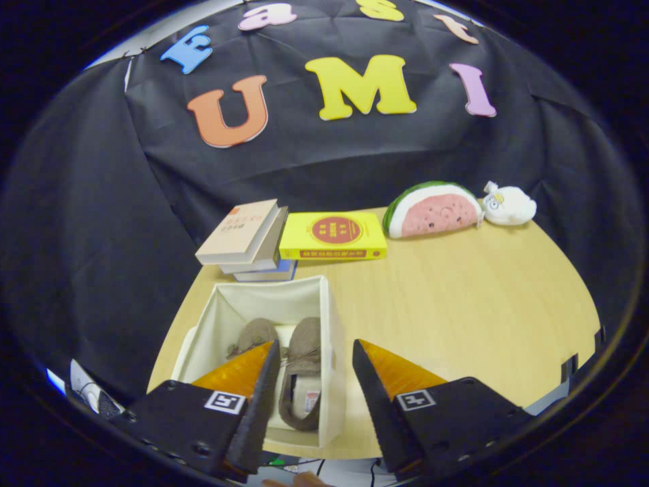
Query: How far is the round wooden table seen at <478, 325> from me, looking through this camera (m)? Tell me briefly.
Result: 0.31 m from the camera.
Query: Not the pixel distance, the real one: how far is the cream fabric storage box seen at <325, 318> from the round wooden table seen at <478, 325> (m)? Tell me briefly.
Result: Straight line: 0.32 m.
Query: distance from the yellow book seen at <332, 235> to the watermelon-slice plush seen at <432, 210> (m)? Tell me briefly.
Result: Straight line: 0.27 m.
Query: I want to know how far the yellow book seen at <332, 235> is from the camera. Measure in m. Tell me briefly.
Result: The camera is 0.55 m from the yellow book seen at <332, 235>.
